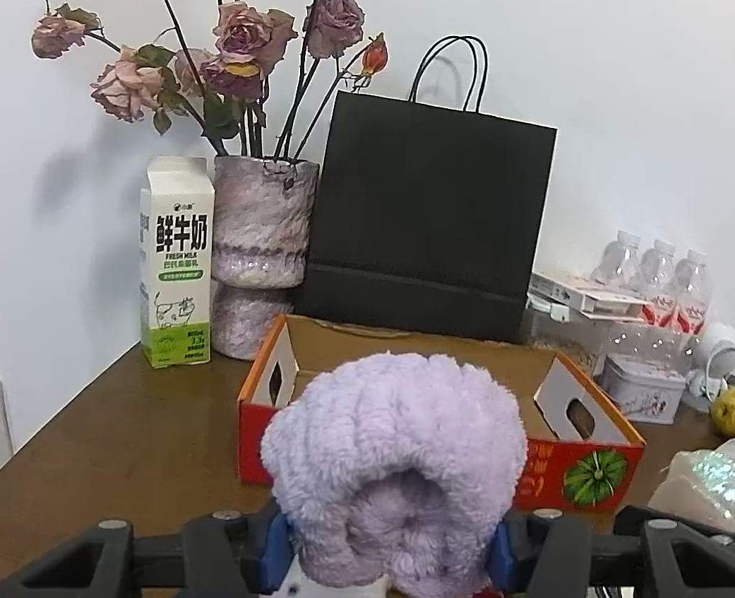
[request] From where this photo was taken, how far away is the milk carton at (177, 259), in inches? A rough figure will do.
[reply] The depth of the milk carton at (177, 259) is 22 inches.
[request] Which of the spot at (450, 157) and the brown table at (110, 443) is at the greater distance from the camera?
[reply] In this photo, of the spot at (450, 157) and the brown table at (110, 443), the more distant one is the spot at (450, 157).
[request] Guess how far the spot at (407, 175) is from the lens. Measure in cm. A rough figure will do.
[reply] The range from the camera to the spot at (407, 175) is 57 centimeters.
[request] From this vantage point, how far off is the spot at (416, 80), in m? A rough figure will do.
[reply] Measured from the camera, the spot at (416, 80) is 0.63 meters away.
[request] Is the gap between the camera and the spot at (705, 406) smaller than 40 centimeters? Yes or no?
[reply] no
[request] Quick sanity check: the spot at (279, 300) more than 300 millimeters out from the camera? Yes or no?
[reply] yes
